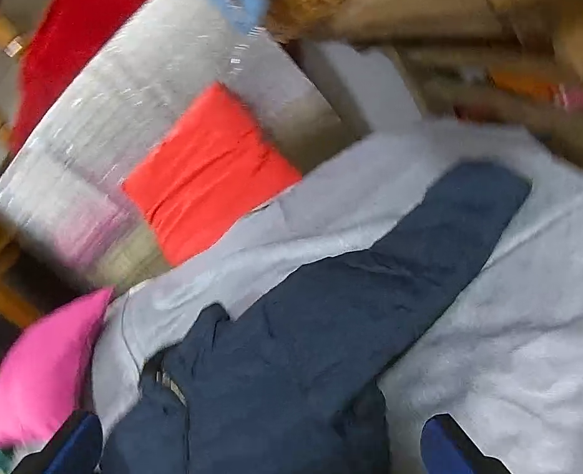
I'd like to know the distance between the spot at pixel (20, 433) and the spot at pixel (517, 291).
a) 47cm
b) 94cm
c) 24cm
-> b) 94cm
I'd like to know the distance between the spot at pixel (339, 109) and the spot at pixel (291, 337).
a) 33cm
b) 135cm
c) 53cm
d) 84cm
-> d) 84cm
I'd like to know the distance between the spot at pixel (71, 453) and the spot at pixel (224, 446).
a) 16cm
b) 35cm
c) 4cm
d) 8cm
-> b) 35cm
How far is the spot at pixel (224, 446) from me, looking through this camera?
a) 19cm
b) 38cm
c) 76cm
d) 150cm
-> b) 38cm
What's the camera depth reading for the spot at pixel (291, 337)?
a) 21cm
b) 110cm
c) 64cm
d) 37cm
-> d) 37cm
